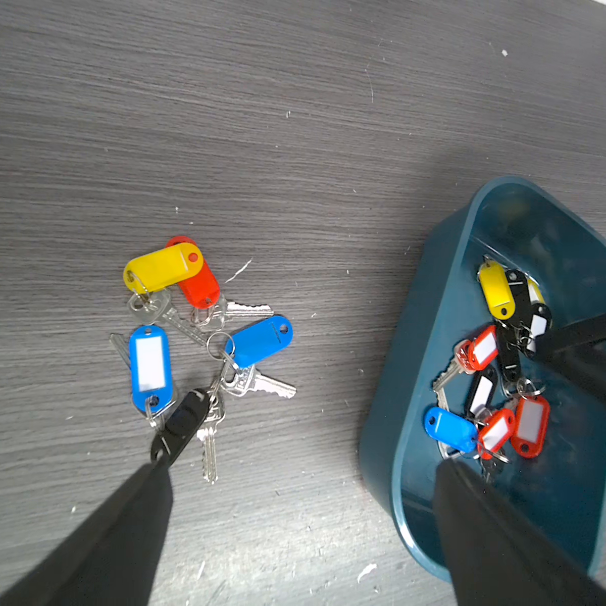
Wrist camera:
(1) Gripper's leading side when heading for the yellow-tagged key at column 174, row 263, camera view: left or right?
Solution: left
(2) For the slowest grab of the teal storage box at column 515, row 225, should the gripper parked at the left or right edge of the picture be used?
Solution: left
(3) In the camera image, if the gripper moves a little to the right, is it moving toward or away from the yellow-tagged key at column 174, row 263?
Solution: away from
